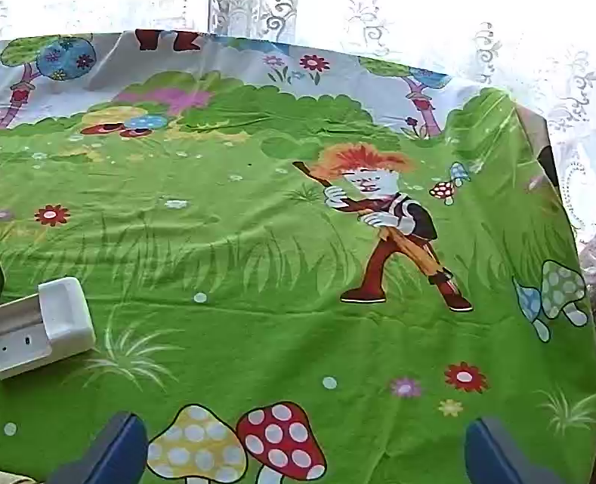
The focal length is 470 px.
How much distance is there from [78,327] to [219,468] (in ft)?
0.45

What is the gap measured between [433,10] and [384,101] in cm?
20.9

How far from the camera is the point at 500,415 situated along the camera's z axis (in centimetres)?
30.6

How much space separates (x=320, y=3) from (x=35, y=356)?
0.64 meters

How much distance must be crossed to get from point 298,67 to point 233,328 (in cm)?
45.9

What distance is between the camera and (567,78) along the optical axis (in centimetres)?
73.3

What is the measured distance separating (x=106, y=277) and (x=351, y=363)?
211 millimetres

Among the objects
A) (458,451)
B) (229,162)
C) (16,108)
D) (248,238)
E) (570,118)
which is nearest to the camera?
(458,451)

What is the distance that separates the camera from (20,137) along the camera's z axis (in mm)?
526

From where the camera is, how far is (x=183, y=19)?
28.75 inches

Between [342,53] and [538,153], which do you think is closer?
[538,153]

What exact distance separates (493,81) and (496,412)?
63.6cm

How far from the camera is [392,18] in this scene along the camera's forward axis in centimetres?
68.4

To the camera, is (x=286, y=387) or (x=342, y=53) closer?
(x=286, y=387)

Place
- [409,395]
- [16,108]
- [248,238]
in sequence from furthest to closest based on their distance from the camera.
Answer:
[16,108] → [248,238] → [409,395]

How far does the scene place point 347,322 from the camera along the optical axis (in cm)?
36.0

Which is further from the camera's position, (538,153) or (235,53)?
(235,53)

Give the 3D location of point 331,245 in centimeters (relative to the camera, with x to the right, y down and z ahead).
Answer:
(3.1, 0.3, 42.5)

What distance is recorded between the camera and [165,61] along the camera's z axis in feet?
2.13

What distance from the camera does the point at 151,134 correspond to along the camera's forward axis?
54.7 centimetres

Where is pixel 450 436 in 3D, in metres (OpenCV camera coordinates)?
(0.106, 0.133, 0.290)

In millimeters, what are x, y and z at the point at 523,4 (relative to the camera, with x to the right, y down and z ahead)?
(378, -416, 653)

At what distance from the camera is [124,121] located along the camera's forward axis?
568 mm
